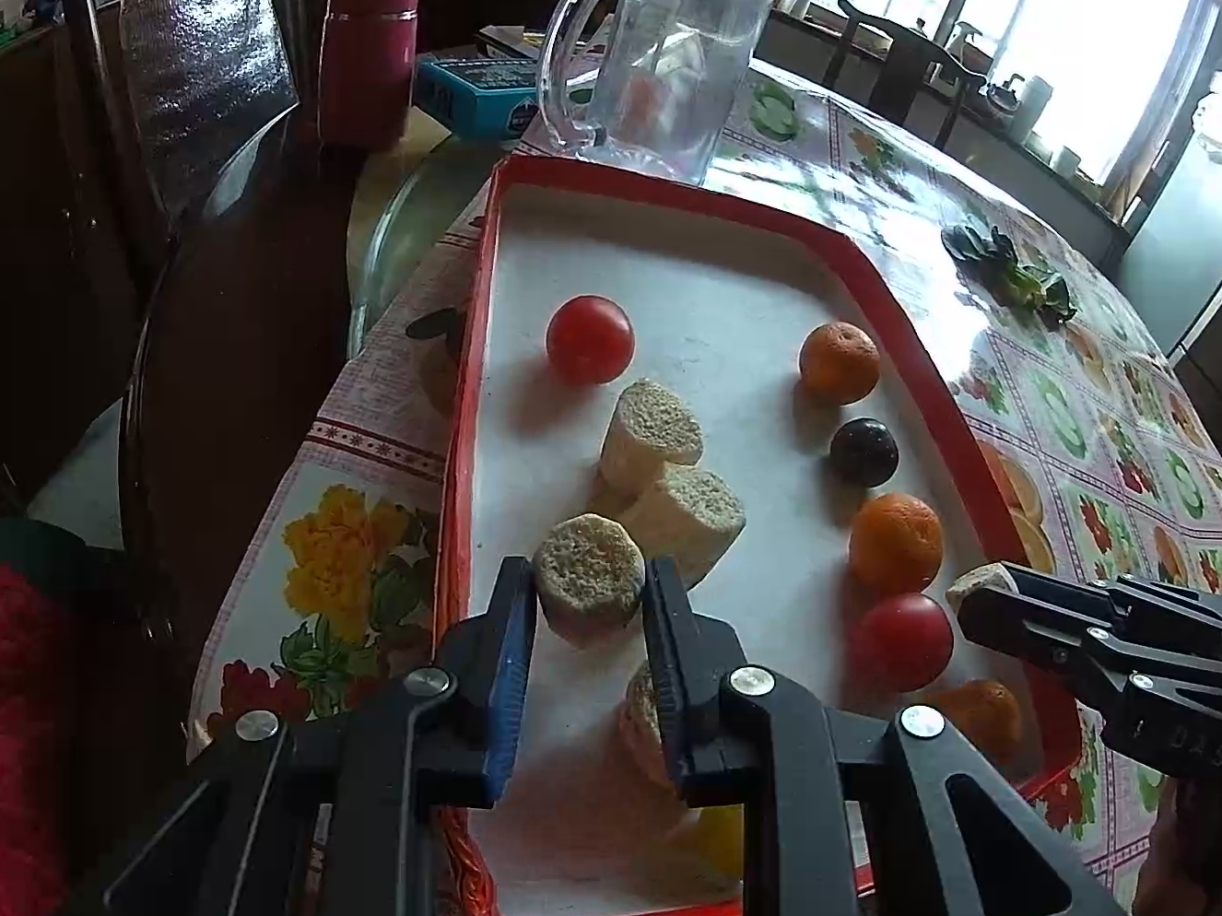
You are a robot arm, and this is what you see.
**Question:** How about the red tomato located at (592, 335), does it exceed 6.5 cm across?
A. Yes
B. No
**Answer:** B. No

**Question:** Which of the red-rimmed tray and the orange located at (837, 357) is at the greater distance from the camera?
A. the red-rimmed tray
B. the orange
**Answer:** A. the red-rimmed tray

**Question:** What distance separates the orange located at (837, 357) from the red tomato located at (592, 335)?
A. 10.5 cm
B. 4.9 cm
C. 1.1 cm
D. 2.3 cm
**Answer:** A. 10.5 cm

